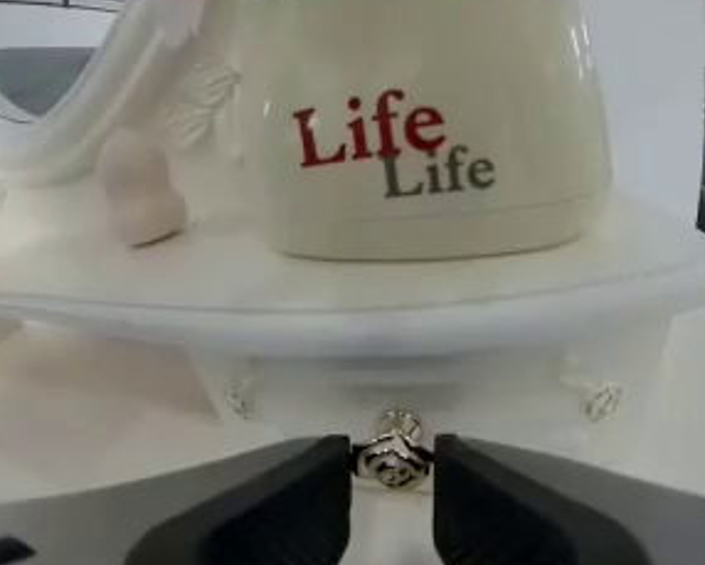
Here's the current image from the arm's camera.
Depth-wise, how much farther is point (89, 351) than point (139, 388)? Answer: 2.2 inches
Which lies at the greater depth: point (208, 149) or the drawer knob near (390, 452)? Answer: point (208, 149)
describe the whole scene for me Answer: A gripper's two dark jaws are closed around or right up against a silver rose-shaped knob on a white piece of furniture. On top are a cream container with red and grey lettering and a small pale pink object with a narrowed middle. Part of a white-framed mirror shows at the upper left.
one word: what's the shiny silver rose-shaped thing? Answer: Knob
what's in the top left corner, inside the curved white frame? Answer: It looks like a mirror.
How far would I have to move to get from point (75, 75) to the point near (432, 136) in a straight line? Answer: 13.5 inches
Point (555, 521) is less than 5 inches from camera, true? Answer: yes
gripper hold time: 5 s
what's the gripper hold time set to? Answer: The gripper hold time is 5 s.
